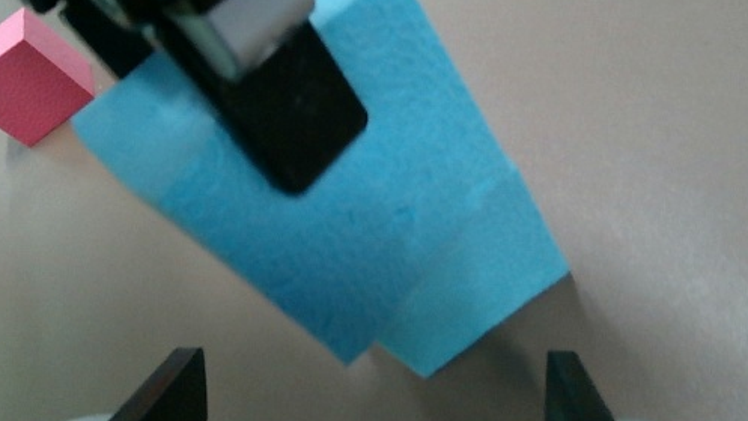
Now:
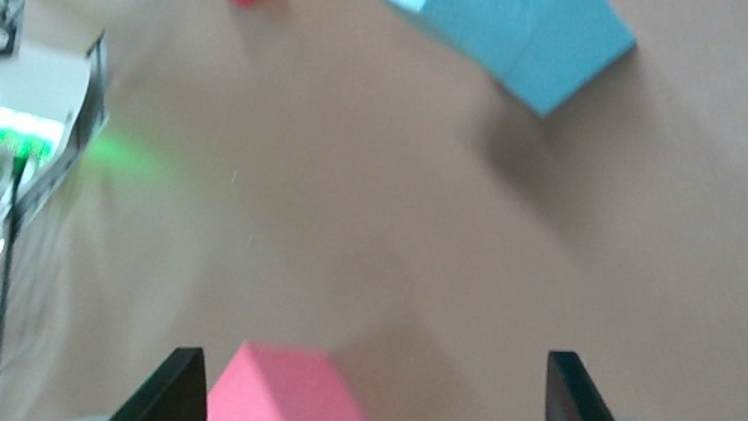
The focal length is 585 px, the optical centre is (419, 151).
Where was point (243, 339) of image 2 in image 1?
out of view
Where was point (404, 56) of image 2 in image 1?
hidden
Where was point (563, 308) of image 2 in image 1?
out of view
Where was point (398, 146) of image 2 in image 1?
hidden
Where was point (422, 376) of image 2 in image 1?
out of view
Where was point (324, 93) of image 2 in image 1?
[102, 287]
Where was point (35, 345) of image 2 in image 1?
out of view
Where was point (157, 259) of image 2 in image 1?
out of view
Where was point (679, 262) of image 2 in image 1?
out of view
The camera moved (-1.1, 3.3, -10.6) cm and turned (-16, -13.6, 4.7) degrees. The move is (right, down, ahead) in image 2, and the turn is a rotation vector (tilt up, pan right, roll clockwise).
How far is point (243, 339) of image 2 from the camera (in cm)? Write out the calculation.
In image 1: out of view, so can't triangulate
Estimated depth ≈ 38.5 cm
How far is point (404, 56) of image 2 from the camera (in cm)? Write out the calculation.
In image 1: hidden, so can't triangulate
Estimated depth ≈ 38.3 cm
